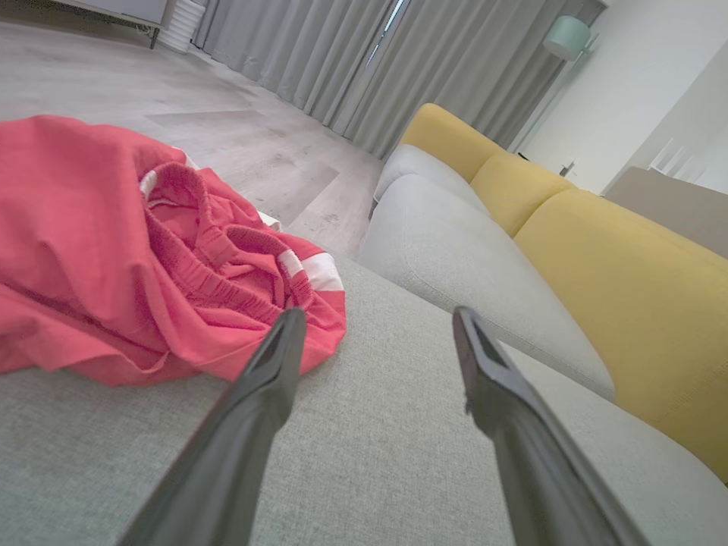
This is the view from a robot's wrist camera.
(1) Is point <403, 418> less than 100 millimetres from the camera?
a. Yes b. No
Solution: b
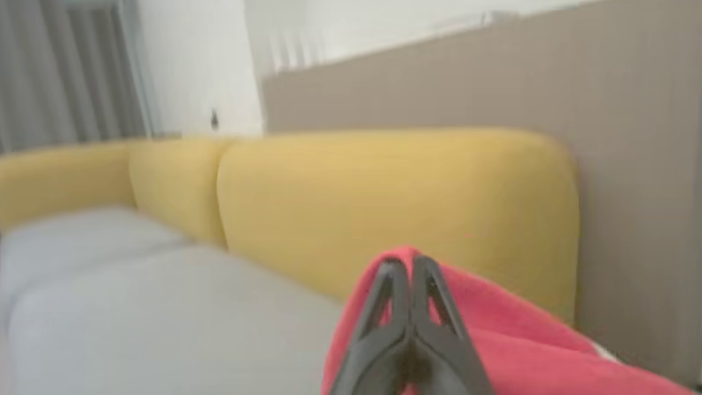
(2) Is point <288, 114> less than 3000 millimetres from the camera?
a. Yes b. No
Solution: a
